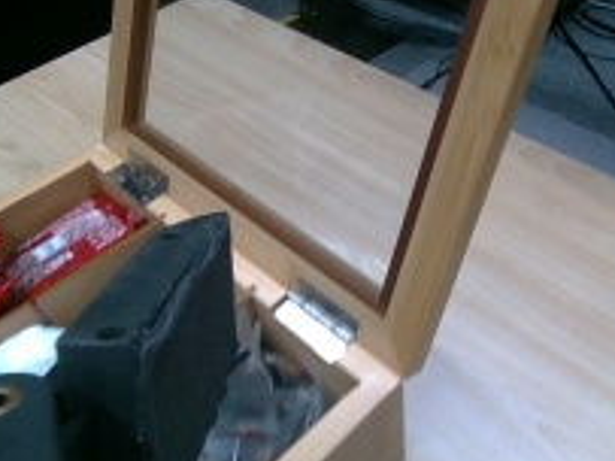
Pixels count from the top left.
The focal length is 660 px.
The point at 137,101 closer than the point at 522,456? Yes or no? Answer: no
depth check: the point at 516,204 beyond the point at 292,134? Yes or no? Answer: yes
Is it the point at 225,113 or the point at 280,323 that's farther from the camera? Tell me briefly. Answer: Farther: the point at 225,113
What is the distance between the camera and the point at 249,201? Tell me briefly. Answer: Around 314mm.
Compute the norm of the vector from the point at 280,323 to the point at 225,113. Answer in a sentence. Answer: The distance is about 111mm.
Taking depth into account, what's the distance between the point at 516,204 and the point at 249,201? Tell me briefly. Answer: roughly 189mm
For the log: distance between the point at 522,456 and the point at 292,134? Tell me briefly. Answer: Looks like 186mm.
